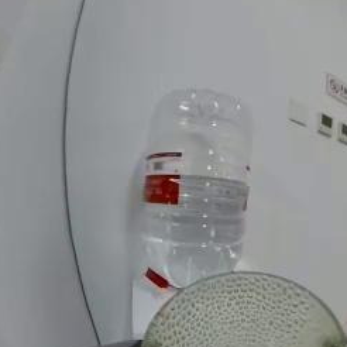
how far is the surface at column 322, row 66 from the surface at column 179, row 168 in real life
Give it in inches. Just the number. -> 36.3
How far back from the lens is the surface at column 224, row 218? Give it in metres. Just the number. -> 0.427
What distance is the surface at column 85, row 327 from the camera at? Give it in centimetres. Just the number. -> 55.5
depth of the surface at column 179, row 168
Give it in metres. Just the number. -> 0.432
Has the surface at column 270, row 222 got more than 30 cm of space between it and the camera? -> Yes
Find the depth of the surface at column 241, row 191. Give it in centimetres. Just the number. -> 44.9
